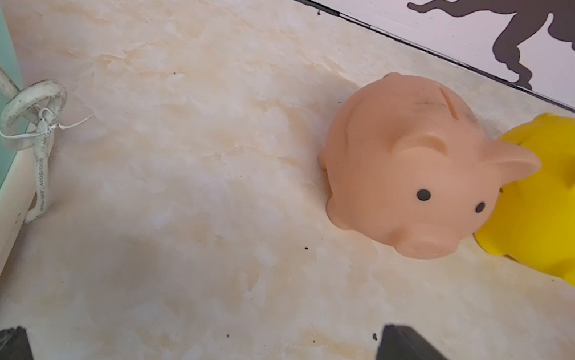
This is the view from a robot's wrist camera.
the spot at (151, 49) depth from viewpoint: 338 mm.
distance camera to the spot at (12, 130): 144 mm.
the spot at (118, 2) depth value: 354 mm.
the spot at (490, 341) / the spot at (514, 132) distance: 152 mm.
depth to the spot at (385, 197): 260 mm.
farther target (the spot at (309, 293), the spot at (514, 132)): The spot at (514, 132).
